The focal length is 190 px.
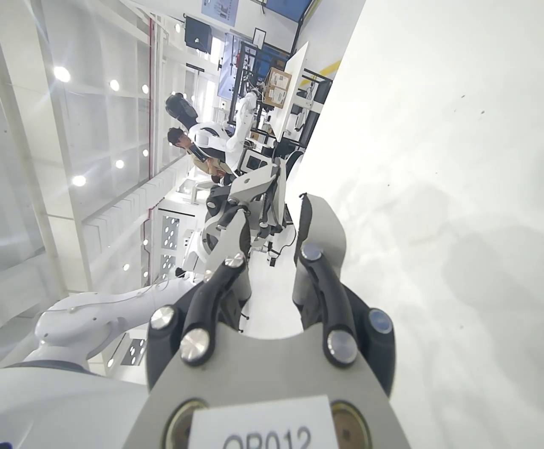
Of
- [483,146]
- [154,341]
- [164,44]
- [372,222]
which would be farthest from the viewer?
[164,44]

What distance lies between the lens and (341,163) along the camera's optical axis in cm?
32.9

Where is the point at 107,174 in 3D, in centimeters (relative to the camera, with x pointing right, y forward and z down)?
(-351.8, 374.6, -72.3)

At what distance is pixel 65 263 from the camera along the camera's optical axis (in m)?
3.199

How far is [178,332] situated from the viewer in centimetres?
6.6

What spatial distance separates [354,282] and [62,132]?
13.960 feet

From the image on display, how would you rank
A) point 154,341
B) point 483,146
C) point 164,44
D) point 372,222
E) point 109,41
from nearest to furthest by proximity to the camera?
point 154,341
point 483,146
point 372,222
point 109,41
point 164,44

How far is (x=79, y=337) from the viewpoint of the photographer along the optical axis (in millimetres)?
374

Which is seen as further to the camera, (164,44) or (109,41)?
(164,44)

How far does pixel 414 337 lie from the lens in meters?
0.156

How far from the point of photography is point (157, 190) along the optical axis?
4.756 m

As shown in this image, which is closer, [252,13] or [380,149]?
[380,149]

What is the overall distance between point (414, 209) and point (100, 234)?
503.7 centimetres

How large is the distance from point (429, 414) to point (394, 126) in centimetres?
26.4

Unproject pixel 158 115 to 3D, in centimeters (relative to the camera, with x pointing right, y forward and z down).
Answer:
(-293.8, 439.6, -221.4)

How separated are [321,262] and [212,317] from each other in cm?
4.6

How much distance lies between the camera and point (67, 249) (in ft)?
10.266

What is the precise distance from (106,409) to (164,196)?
221.85 inches

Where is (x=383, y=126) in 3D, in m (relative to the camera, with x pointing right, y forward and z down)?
(0.127, 0.244, -0.109)

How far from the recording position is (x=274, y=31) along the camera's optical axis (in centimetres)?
348.5

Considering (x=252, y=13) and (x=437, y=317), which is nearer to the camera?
(x=437, y=317)

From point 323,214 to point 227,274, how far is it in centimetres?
5.8

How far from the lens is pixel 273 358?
0.056m
